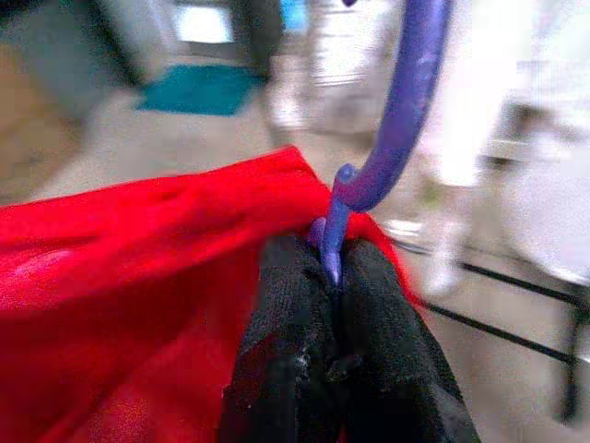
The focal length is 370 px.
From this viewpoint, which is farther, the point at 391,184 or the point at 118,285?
the point at 118,285

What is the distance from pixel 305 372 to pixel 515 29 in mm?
341

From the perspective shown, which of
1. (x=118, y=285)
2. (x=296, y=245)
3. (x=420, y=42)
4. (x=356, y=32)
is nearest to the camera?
(x=420, y=42)

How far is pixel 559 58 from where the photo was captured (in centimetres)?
45.0

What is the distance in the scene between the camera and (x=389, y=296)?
0.066 m

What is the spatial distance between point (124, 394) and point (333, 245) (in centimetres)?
10.1

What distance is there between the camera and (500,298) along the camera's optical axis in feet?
2.667

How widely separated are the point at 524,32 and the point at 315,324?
0.336m

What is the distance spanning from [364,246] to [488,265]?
893 millimetres

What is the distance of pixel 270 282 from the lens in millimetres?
68

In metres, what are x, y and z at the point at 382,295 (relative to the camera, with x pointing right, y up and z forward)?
(0.016, -0.014, 0.067)

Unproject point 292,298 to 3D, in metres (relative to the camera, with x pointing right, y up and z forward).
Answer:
(0.000, -0.014, 0.063)

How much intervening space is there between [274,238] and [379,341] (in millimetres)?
29

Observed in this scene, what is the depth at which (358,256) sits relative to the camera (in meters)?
0.075

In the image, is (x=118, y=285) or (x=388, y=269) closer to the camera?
(x=388, y=269)

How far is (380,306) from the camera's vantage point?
0.216 feet

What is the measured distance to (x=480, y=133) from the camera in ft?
1.129

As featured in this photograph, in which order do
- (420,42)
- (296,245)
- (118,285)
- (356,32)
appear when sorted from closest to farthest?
1. (420,42)
2. (296,245)
3. (118,285)
4. (356,32)

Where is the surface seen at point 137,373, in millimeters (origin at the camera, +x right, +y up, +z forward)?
(-53, -52, 126)

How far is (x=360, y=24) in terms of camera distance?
38.3cm

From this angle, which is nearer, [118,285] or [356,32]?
[118,285]

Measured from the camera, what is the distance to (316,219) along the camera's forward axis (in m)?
0.092
